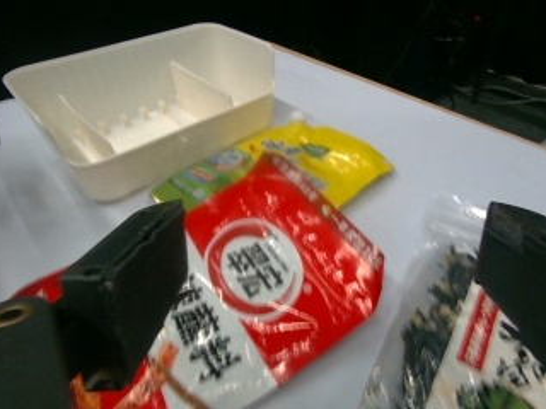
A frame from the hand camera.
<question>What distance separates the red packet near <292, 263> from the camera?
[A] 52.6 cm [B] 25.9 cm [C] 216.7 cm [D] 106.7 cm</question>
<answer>B</answer>
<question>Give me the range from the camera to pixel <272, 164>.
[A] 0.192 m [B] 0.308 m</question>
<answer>B</answer>
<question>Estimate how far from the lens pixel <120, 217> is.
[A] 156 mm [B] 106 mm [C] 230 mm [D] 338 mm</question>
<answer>D</answer>
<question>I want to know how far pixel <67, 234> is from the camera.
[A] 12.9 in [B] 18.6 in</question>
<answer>A</answer>
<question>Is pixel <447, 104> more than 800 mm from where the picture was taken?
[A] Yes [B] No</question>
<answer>A</answer>
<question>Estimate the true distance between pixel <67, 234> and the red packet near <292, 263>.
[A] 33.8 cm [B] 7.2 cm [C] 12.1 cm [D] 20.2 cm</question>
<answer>D</answer>
